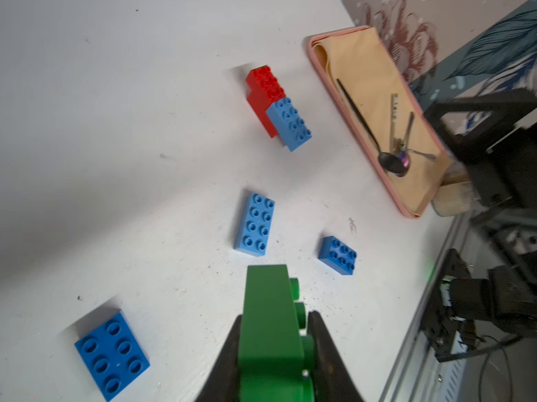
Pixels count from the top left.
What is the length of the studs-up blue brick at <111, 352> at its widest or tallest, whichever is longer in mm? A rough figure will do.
47 mm
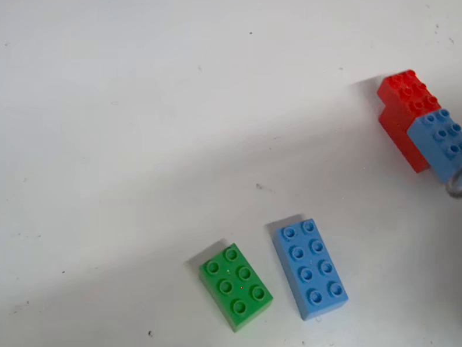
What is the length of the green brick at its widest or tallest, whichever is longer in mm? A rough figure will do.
48 mm
